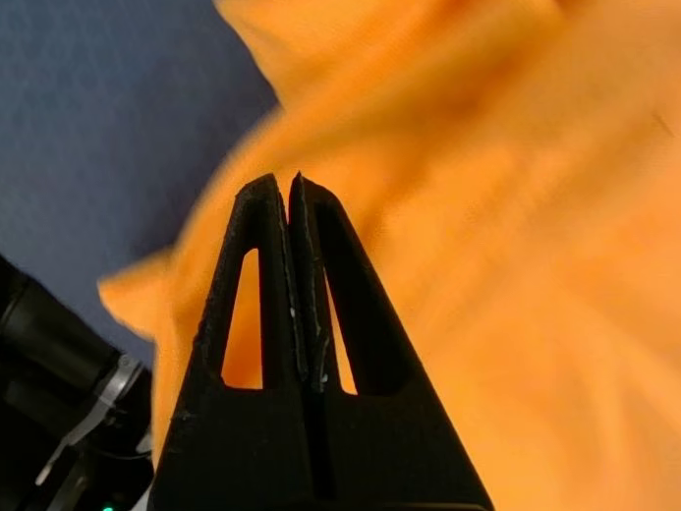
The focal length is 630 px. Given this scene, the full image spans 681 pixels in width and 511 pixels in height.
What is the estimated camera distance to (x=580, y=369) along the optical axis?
161mm

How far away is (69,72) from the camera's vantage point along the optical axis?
160mm

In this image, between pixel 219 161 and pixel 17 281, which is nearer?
pixel 219 161

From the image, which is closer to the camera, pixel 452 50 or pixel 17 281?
pixel 452 50

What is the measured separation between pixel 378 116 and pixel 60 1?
9.1 cm

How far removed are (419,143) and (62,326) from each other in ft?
2.01

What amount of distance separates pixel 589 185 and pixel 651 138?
0.046 ft

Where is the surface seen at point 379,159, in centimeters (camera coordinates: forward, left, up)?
(14.0, -0.8, 2.1)

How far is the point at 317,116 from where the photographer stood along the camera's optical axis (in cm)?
13.7

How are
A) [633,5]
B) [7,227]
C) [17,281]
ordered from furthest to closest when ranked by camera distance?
[17,281] > [7,227] > [633,5]

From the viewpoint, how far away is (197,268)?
155mm

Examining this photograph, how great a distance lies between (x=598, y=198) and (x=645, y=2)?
38 mm

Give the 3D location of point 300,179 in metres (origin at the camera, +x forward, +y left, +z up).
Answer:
(0.126, 0.008, 0.015)

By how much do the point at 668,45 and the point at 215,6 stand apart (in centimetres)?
9.7

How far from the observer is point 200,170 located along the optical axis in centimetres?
16.6

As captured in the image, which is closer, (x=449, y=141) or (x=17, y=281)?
(x=449, y=141)

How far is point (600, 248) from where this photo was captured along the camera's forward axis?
0.15 m

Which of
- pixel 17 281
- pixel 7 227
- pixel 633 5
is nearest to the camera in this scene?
pixel 633 5

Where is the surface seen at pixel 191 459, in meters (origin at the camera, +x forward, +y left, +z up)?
(0.075, 0.018, -0.024)

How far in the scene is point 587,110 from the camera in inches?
5.18

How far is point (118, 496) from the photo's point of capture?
714 mm

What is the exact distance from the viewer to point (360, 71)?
5.34 inches

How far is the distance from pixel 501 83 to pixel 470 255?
0.04 meters
